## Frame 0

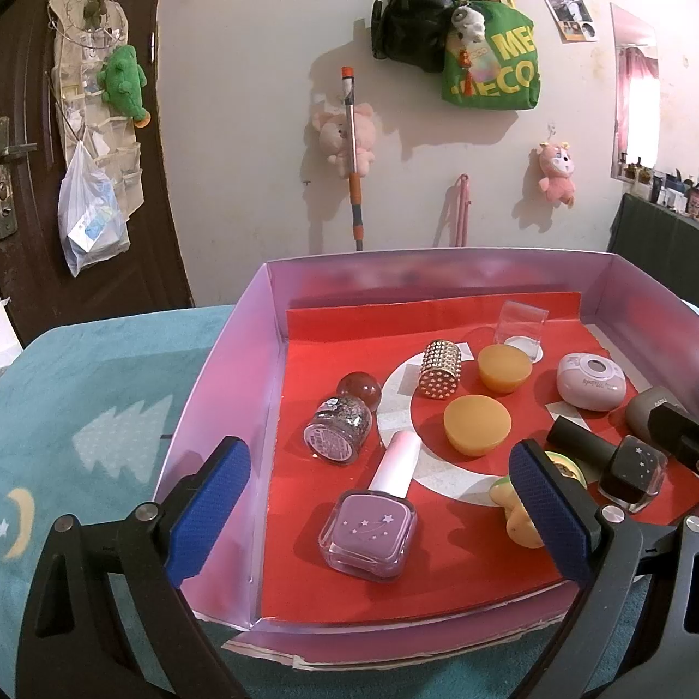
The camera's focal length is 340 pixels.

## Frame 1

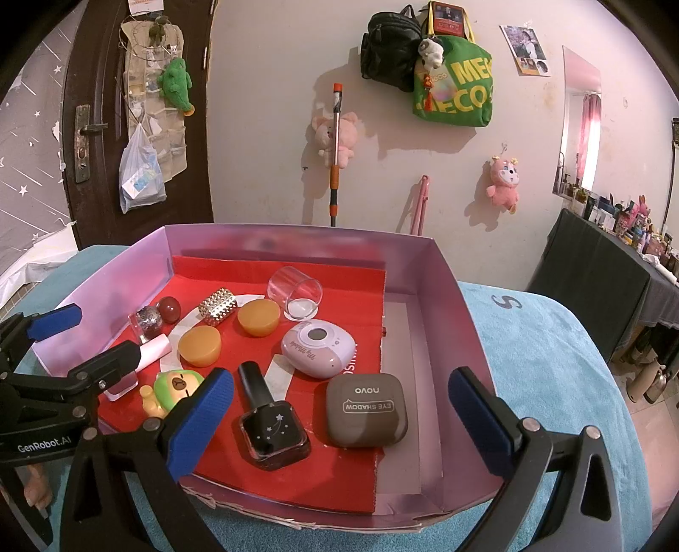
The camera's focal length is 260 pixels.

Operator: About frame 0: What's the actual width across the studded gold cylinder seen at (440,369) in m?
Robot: 0.025 meters
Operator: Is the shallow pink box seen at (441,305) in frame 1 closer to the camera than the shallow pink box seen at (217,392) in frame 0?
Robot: No
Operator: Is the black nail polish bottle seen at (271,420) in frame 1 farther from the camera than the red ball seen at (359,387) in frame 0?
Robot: No
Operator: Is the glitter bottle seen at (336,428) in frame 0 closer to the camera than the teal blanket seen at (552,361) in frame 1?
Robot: Yes
